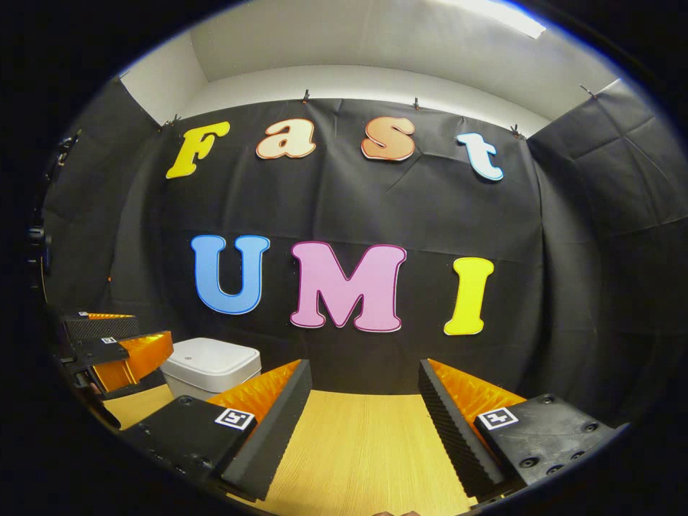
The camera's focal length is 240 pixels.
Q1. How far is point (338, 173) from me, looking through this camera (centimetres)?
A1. 72.8

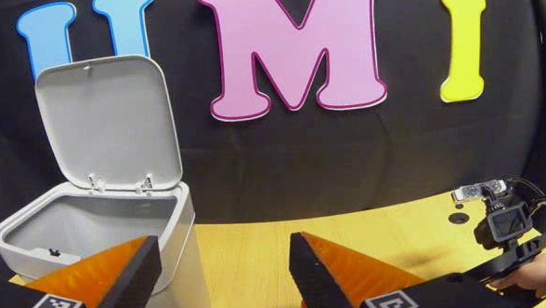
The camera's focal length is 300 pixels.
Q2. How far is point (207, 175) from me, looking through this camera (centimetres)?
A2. 65.7

